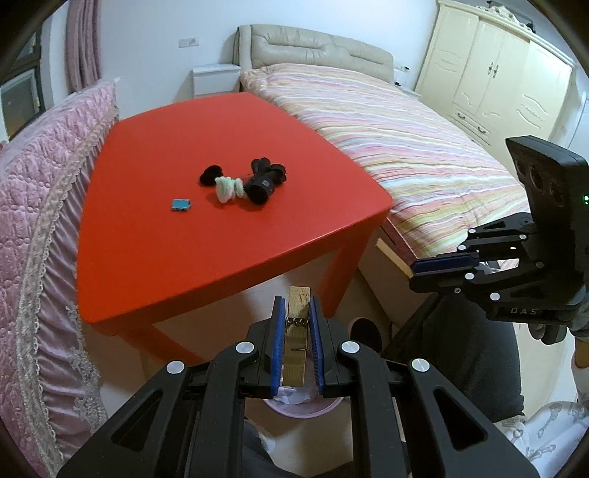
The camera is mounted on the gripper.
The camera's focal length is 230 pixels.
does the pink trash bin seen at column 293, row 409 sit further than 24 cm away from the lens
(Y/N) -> Y
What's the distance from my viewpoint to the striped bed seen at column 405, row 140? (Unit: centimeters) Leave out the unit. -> 77.3
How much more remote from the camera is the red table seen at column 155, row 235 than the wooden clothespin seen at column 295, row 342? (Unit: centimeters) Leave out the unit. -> 14.4
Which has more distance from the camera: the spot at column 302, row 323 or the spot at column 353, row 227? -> spot at column 353, row 227
